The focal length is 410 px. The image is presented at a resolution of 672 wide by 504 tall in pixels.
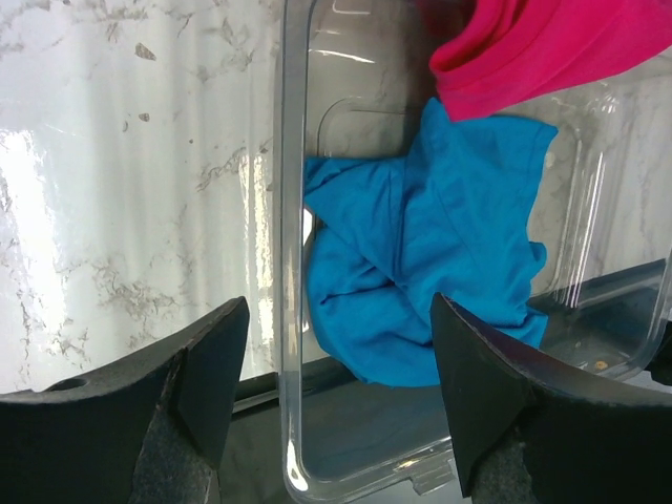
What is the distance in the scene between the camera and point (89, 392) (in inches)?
2.59

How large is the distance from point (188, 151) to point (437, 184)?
162 millimetres

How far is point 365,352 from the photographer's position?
0.31 metres

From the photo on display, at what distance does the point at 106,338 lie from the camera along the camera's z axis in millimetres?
247

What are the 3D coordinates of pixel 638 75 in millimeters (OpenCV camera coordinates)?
(324, -195, 444)

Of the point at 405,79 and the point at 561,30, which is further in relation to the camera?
the point at 405,79

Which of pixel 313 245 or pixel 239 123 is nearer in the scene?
pixel 239 123

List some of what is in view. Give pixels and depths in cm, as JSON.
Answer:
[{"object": "tub", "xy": [286, 263], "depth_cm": 20.0}]

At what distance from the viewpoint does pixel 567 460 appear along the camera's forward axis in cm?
6.0

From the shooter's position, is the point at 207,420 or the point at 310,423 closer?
the point at 207,420

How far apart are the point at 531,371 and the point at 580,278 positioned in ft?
1.56

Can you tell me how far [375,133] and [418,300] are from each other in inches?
4.94

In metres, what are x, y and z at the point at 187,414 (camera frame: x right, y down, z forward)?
(-0.034, 0.036, 0.091)

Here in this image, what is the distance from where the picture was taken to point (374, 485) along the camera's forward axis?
26.1 cm

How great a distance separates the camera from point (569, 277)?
0.48 meters

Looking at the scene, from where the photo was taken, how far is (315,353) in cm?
32.5

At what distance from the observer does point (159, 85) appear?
0.23 meters

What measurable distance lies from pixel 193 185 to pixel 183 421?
188mm
